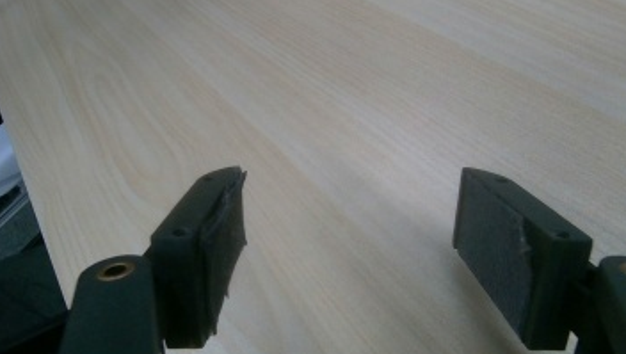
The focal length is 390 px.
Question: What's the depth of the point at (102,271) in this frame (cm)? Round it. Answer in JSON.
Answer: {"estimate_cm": 7}

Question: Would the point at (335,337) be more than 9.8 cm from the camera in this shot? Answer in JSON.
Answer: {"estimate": true}

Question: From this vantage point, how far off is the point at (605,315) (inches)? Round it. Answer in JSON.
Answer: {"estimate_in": 2}

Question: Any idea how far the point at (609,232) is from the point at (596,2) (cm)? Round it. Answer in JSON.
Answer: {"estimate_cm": 9}

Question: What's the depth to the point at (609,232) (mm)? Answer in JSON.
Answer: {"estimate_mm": 112}

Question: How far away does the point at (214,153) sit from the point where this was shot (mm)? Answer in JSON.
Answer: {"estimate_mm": 174}

